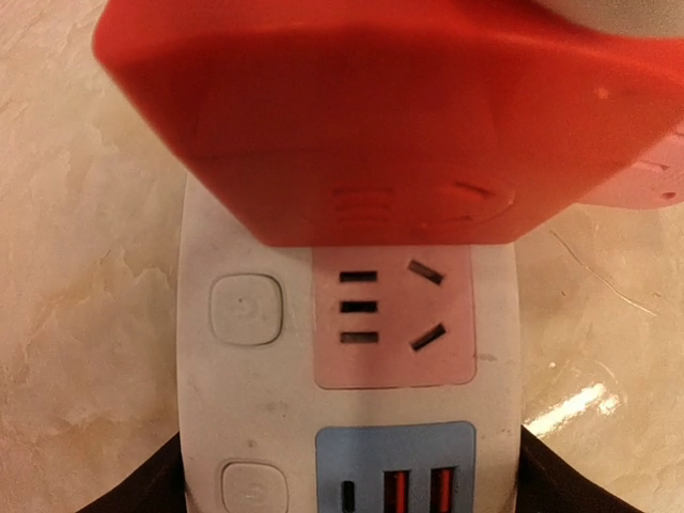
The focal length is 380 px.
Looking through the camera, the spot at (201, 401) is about 3 inches away.
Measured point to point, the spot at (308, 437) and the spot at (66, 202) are 5 inches apart.
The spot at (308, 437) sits 3 inches from the camera.
